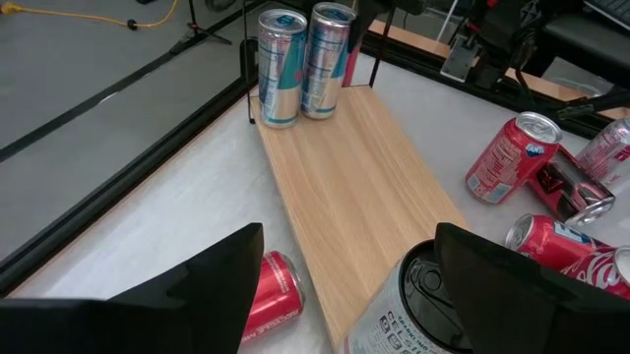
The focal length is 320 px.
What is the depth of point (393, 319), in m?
0.147
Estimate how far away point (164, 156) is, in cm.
41.9
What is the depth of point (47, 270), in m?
0.318
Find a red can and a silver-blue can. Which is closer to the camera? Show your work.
Red can: at (524, 146), depth ≈ 36.9 cm
Silver-blue can: at (281, 23), depth ≈ 33.5 cm
Depths: 33.5 < 36.9
Closer: silver-blue can
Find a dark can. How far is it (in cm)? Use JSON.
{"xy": [576, 197], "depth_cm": 41.0}
